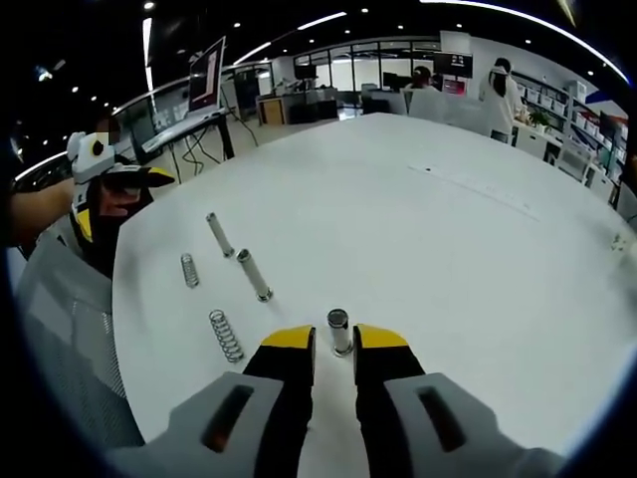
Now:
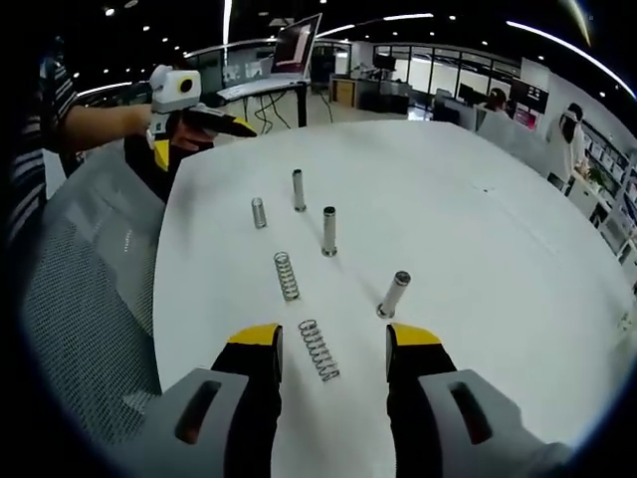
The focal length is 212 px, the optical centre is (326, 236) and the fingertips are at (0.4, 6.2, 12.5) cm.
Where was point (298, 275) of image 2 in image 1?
[237, 331]
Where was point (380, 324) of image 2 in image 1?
[338, 360]
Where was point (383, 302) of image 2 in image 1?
[334, 342]
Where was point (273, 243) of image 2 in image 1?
[208, 300]
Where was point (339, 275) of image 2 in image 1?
[279, 319]
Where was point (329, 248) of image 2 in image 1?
[263, 292]
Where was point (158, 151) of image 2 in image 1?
[81, 224]
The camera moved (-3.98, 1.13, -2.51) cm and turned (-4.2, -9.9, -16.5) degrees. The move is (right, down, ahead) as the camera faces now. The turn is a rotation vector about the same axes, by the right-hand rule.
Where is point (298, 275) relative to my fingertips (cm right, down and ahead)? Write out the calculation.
Match in image 1: (237, 331)
Lens distortion: too large to triangulate
Estimated depth ~ 20.6 cm
Right of the camera = (x - centre x) * depth / focal length = (298 - 326) * 20.6 / 212 = -2.7 cm
Down from the camera = (y - centre y) * depth / focal length = (275 - 236) * 20.6 / 212 = 3.8 cm
From the fingertips = (right, down, depth) - fingertips = (-2.7, 3.8, 20.6) - (0.4, 6.2, 12.5) = (-3.1, -2.4, 8.1) cm
Is that point where the fingertips would close? no
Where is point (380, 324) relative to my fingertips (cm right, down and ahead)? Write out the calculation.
Match in image 1: (338, 360)
Lens distortion: too large to triangulate
Estimated depth ~ 16.8 cm
Right of the camera ~ 4.7 cm
Down from the camera ~ 7.6 cm
From the fingertips = (right, down, depth) - fingertips = (4.7, 7.6, 16.8) - (0.4, 6.2, 12.5) = (4.3, 1.4, 4.3) cm
Is that point where the fingertips would close? no
